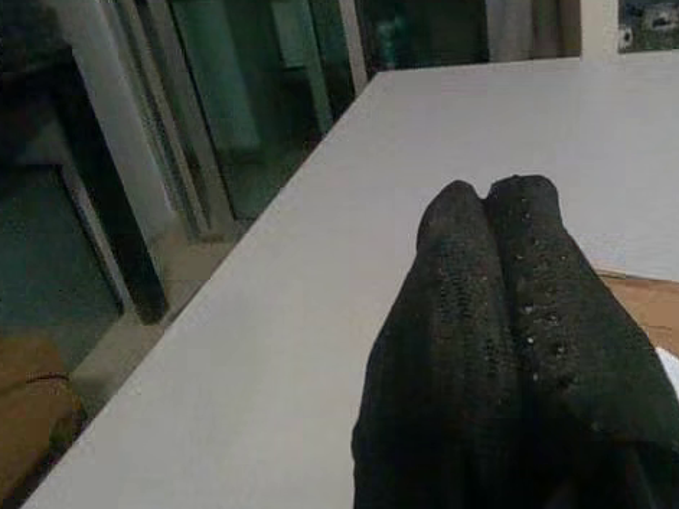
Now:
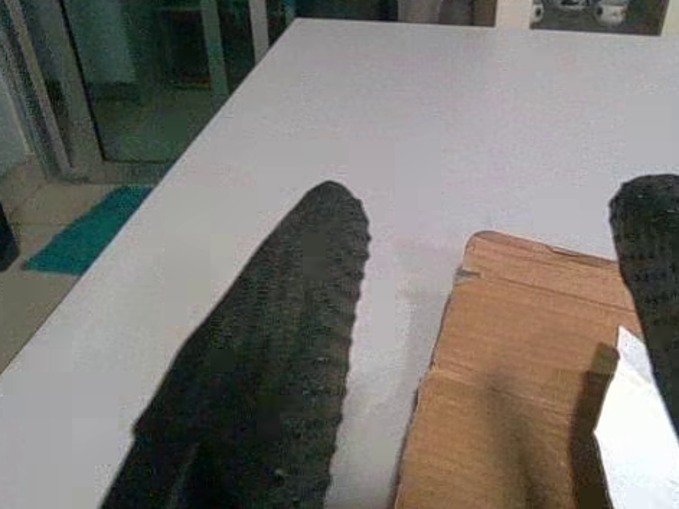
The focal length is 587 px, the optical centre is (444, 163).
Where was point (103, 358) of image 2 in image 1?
[186, 388]
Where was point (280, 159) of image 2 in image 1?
[354, 202]
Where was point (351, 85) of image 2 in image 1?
[425, 128]
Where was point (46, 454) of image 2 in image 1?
[134, 472]
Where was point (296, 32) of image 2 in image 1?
[379, 84]
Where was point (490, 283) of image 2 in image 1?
hidden
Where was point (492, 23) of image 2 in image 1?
[578, 54]
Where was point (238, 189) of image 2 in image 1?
[315, 233]
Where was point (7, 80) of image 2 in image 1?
[156, 155]
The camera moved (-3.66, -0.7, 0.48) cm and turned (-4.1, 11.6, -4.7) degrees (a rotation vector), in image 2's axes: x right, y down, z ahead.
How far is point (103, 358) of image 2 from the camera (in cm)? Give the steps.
Match in image 1: (186, 388)
Lens distortion: small
Without the rotation = (186, 388) rotated by (4.1, -11.6, 4.7) degrees = (19, 336)
Parallax in x = 19 - 103 = -84 px
Pixels from centre = 19 - 444 = -425 px
Depth = (focal length · move right - pixels from centre · move ahead) / parallax = (587 · (-3.66) - (-425) · 0.48) / (-84) = (-2148.42 - (-204)) / (-84) = -1944.42 / (-84) = 23.1 cm
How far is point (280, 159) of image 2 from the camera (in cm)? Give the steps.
Match in image 1: (354, 202)
Lens distortion: small
Without the rotation = (354, 202) rotated by (4.1, -11.6, 4.7) degrees = (226, 148)
Parallax in x = 226 - 280 = -54 px
Pixels from centre = 226 - 444 = -218 px
Depth = (focal length · move right - pixels from centre · move ahead) / parallax = (587 · (-3.66) - (-218) · 0.48) / (-54) = (-2148.42 - (-104.64)) / (-54) = -2043.78 / (-54) = 37.8 cm
